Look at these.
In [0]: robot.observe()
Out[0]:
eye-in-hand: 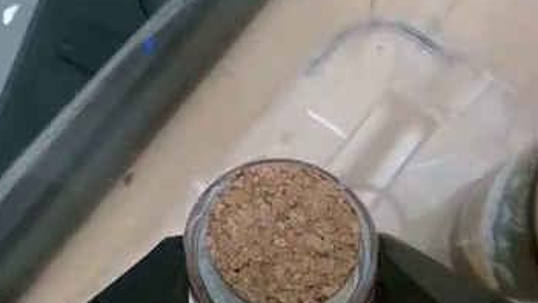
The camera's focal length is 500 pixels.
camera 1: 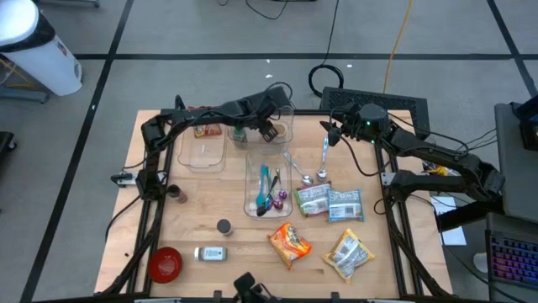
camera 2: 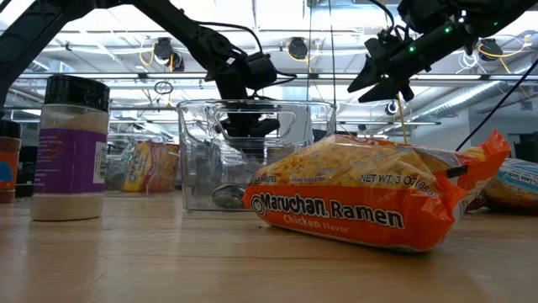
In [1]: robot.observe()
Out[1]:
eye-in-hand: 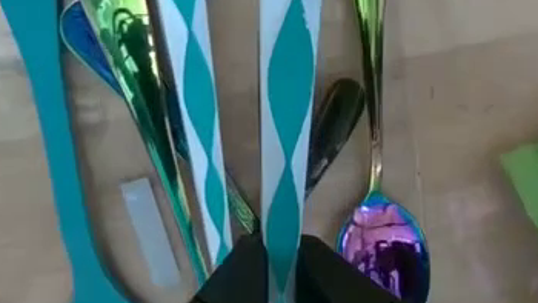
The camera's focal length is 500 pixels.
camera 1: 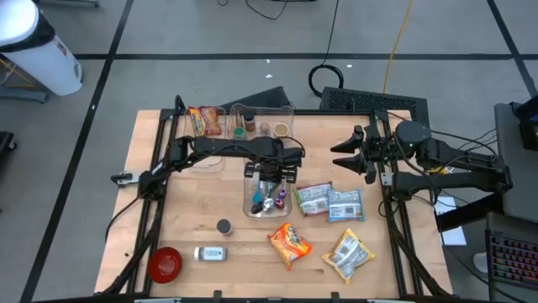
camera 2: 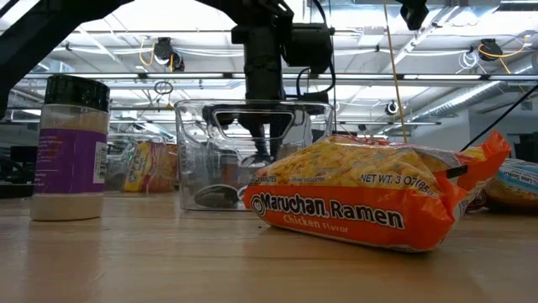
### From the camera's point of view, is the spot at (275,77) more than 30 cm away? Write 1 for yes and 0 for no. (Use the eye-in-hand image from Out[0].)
0

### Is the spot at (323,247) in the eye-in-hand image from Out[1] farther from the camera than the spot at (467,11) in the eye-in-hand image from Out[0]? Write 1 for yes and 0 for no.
0

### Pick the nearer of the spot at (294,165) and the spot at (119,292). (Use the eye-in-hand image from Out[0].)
The spot at (119,292)

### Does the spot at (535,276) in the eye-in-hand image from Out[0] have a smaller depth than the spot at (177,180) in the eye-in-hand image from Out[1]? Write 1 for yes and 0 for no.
1

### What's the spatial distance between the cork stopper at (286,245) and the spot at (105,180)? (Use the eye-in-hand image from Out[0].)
12.8 cm

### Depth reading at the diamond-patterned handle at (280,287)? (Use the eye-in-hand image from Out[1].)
9.9 cm

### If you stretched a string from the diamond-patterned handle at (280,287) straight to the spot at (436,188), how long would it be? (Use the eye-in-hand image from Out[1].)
8.3 cm

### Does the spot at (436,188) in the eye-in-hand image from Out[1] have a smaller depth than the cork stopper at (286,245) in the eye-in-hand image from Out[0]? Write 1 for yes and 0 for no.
0

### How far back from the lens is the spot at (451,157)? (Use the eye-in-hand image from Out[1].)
15.9 cm

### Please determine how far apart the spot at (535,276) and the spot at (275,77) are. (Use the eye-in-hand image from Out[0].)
12.7 cm

